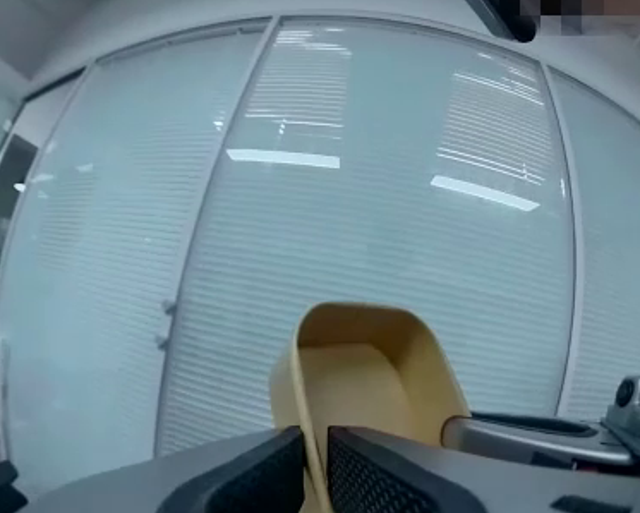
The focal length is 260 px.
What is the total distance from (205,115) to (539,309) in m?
1.12

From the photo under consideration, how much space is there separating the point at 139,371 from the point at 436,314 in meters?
0.78

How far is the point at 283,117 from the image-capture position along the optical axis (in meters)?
0.73

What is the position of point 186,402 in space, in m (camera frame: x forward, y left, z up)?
(0.539, 0.340, -0.357)

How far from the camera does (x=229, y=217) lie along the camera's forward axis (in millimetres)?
658

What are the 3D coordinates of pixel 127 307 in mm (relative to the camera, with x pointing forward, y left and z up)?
(613, 537, -127)

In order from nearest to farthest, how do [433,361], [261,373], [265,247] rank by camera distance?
[433,361]
[261,373]
[265,247]

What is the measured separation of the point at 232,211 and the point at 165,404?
0.54 metres

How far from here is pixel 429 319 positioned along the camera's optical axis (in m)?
0.56

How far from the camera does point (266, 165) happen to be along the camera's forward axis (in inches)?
27.15

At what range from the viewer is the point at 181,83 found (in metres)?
0.83

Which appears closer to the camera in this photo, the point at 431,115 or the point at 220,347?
the point at 220,347

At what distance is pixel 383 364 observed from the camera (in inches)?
5.85

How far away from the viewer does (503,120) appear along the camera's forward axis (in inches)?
27.11

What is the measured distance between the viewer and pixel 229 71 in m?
0.82

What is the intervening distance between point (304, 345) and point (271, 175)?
61.4 cm

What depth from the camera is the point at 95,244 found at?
68.1 centimetres

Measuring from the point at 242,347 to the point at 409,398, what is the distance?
50.7 centimetres

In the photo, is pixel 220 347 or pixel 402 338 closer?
pixel 402 338

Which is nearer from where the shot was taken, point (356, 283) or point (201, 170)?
point (356, 283)

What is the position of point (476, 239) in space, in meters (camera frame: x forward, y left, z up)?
(0.602, -0.390, 0.052)

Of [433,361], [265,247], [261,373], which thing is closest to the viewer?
[433,361]

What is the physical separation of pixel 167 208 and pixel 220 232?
0.20m
